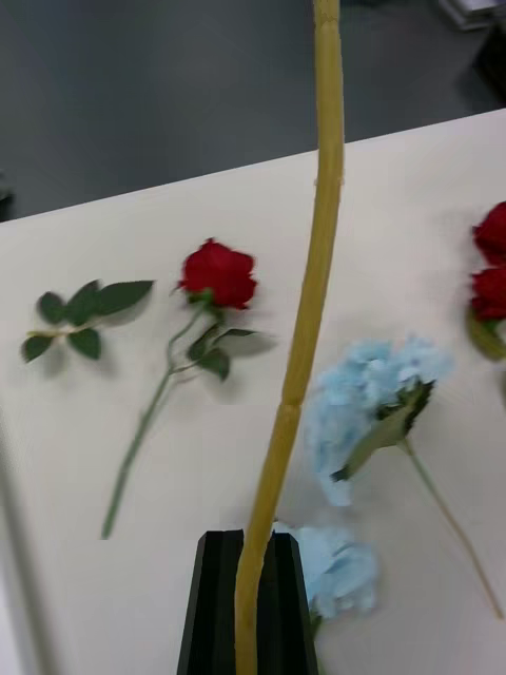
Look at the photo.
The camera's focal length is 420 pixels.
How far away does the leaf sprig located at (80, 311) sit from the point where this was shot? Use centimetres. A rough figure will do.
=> 45
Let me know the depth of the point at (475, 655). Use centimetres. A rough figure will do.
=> 38
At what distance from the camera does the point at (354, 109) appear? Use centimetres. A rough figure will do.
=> 187
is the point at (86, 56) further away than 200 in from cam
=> No.
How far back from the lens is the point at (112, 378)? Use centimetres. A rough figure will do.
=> 43
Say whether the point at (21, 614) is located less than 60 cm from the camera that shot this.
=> Yes.
